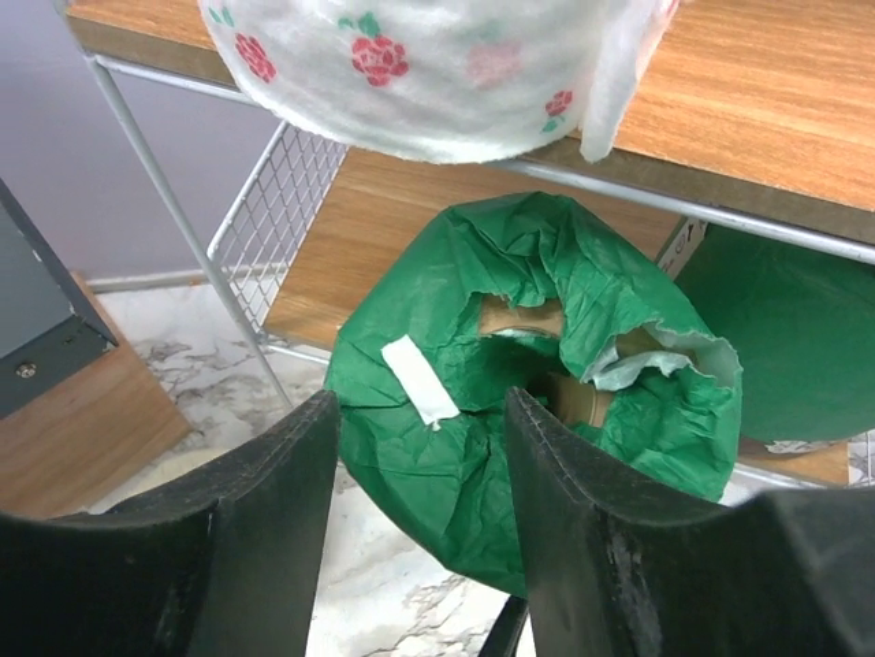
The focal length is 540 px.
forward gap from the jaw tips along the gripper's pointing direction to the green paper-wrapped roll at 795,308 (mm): 32
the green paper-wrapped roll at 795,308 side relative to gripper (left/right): right
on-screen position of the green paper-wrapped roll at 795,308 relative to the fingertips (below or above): above
